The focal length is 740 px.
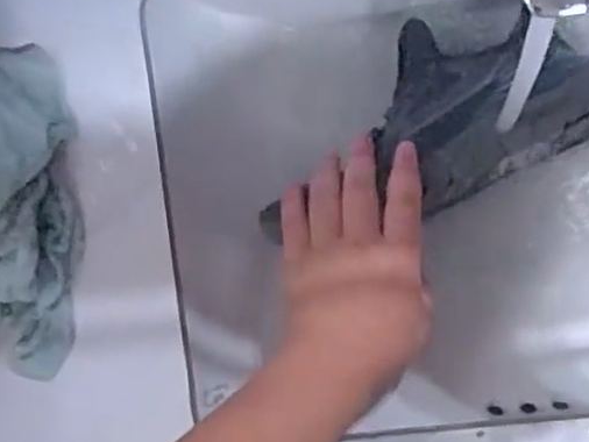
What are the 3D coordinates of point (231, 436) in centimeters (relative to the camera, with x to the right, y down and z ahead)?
(-3.2, 10.9, 37.4)

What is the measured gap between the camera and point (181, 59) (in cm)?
48.0

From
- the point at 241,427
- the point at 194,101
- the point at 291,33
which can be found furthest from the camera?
the point at 291,33

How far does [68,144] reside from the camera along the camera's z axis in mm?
452

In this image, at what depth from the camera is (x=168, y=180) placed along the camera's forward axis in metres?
0.47

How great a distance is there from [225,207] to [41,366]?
0.511ft

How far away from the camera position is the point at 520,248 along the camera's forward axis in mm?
560

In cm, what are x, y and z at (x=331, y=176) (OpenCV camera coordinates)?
(2.3, -2.8, 47.4)

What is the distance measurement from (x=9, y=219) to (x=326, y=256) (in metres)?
0.18

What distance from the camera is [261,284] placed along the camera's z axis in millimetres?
515

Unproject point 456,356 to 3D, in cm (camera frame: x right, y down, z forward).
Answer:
(11.7, 9.8, 53.6)

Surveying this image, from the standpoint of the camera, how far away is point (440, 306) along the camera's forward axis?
546 mm

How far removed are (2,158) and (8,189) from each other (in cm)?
1.7

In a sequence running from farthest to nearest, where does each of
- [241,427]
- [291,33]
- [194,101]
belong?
[291,33] > [194,101] > [241,427]

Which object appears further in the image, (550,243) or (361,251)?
(550,243)

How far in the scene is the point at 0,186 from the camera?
0.42 m

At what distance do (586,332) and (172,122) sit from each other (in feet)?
1.09

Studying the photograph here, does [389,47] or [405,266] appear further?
[389,47]

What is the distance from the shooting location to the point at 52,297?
1.494 ft

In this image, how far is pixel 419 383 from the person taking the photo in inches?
20.42

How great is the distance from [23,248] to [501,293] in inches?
13.35

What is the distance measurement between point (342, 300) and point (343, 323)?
0.01 meters
